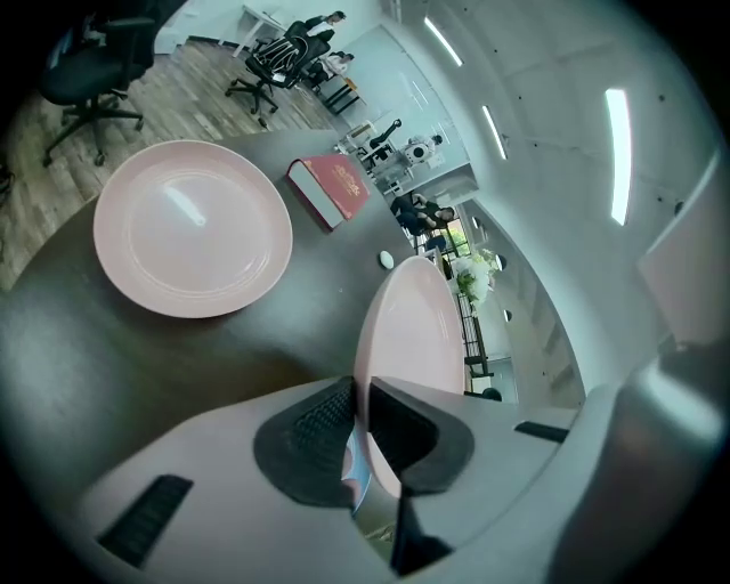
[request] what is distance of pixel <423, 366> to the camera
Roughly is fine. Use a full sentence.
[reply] Seen from the camera, pixel <423, 366> lies at a depth of 0.2m.
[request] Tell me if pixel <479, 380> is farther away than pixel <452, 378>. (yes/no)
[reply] yes
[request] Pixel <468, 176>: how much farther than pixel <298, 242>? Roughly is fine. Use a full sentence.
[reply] From the camera, pixel <468, 176> is more distant than pixel <298, 242> by 3.5m.
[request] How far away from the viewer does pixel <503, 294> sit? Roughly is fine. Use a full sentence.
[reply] The picture puts pixel <503, 294> at a depth of 4.0m.
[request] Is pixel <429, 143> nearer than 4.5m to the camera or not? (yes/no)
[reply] yes
